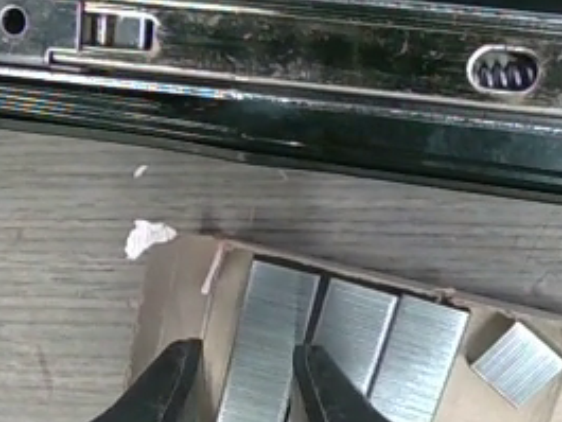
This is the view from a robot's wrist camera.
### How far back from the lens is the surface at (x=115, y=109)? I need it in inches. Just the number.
5.5

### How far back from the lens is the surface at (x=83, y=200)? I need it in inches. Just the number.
6.2

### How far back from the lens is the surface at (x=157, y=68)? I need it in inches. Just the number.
4.8

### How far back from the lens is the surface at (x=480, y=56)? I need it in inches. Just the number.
4.6

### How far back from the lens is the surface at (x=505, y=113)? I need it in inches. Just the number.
4.6

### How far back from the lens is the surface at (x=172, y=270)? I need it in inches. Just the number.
6.1

